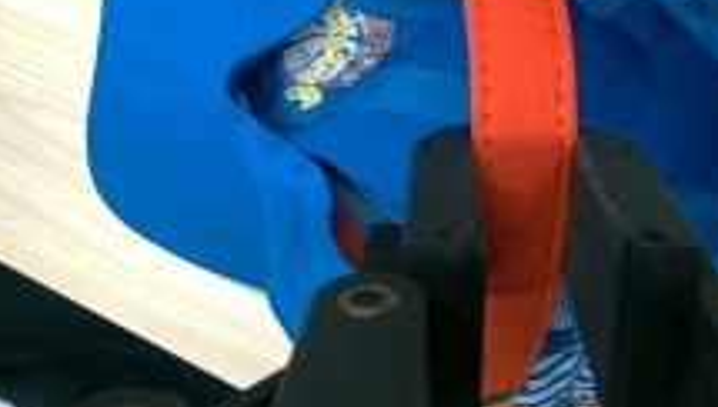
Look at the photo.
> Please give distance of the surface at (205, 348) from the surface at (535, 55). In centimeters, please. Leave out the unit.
22.0
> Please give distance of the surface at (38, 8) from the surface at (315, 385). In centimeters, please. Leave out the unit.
29.7
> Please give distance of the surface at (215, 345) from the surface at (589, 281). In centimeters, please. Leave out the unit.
22.7
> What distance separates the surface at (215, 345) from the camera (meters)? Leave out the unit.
0.294
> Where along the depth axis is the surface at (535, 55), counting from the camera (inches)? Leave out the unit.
4.3
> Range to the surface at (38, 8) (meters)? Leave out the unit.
0.313
